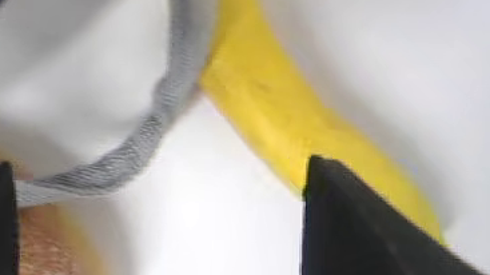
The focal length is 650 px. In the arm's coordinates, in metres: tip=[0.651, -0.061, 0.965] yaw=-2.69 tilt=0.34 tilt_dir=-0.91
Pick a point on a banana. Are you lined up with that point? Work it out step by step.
Banana: at (251, 80)
Going straight down, the gripper lands at: (178, 92)
Gap right in the image ≈ 0.030 m
Gap up in the image ≈ 0.009 m
Image right, in the arm's axes = (cos(yaw), sin(yaw)) = (cos(-2.69), sin(-2.69)) = (-0.900, -0.436)
Image up, in the arm's axes = (-sin(yaw), cos(yaw)) = (0.436, -0.900)
Move = gap right * image right + gap up * image up = 0.030 * (-0.900, -0.436) + 0.009 * (0.436, -0.900) = (-0.023, -0.021) m
Target = tip + move = (0.651, -0.061) + (-0.023, -0.021) = (0.628, -0.082) m
Length of the move = sqrt((-0.023)^2 + (-0.021)^2) = 0.031 m
Lined up (within 0.02 m)? 0.031 >= 0.02, so no
